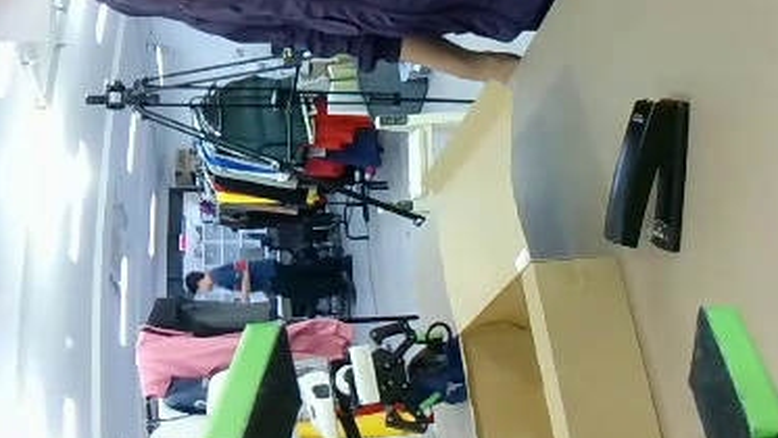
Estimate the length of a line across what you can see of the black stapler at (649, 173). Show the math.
Actual span ~ 5.4 cm
Endpoints: (615, 171), (684, 176)
Apparent span = sqrt((684 - 615)**2 + (176 - 171)**2) = 69 px
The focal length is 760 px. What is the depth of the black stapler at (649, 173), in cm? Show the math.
Depth = focal length * actual span / apparent span = 760 * 5.4 / 69 = 59.5 cm
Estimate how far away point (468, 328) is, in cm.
80.1
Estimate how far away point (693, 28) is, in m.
0.558
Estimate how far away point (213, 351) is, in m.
2.157
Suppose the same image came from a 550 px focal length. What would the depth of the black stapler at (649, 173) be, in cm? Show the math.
Depth = focal length * actual span / apparent span = 550 * 5.4 / 69 = 43.0 cm
